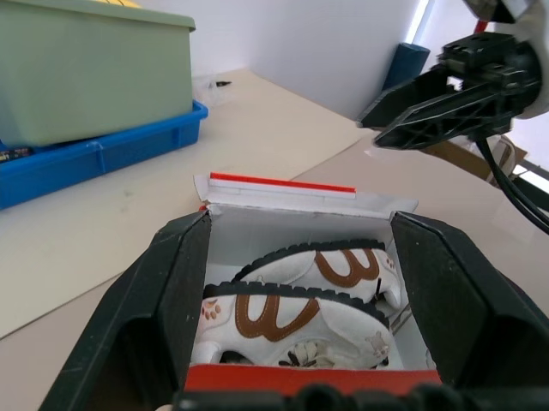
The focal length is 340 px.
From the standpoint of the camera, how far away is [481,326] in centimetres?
6.2

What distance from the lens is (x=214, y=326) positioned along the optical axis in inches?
9.20

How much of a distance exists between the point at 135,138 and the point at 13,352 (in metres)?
0.272

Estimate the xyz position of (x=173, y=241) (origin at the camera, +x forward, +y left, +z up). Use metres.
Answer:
(0.074, 0.022, -0.008)

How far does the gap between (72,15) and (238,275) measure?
1.120 ft

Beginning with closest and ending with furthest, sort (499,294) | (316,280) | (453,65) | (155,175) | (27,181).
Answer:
(499,294) < (453,65) < (316,280) < (27,181) < (155,175)

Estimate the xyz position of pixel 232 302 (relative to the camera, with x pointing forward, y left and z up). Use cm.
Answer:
(24.1, 2.9, -6.9)

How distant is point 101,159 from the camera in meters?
0.421

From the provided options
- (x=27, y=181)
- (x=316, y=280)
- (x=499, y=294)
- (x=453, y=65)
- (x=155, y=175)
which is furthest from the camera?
(x=155, y=175)

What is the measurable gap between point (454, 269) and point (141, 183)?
1.433 ft

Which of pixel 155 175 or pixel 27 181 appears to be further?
pixel 155 175

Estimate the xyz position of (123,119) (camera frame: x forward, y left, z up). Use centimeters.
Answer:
(43.3, 19.2, 11.1)

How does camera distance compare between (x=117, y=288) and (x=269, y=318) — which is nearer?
(x=117, y=288)

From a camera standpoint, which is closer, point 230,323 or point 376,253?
point 230,323

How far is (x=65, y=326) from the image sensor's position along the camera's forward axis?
0.285 meters

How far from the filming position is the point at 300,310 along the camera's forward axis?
24.3cm

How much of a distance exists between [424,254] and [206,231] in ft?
0.187

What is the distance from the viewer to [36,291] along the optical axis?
305mm

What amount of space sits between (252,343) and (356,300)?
0.272 feet

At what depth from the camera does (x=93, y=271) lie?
0.331 meters

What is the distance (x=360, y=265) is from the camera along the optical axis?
30.5 cm

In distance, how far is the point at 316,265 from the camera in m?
0.295

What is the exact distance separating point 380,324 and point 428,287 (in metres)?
0.194
